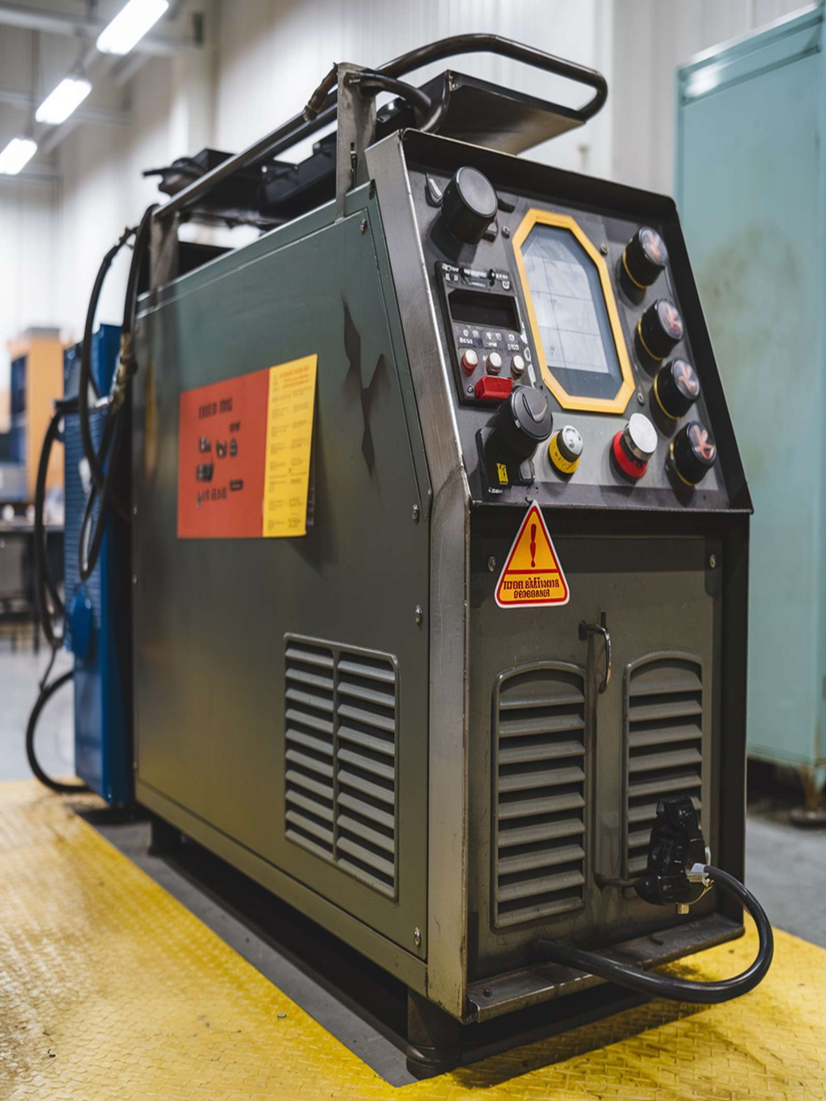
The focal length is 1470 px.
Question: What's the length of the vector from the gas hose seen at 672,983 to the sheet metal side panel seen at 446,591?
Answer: 1.4 ft

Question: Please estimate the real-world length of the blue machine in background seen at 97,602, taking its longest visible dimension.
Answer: 2.2 ft

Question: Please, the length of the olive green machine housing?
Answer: 3.2 ft

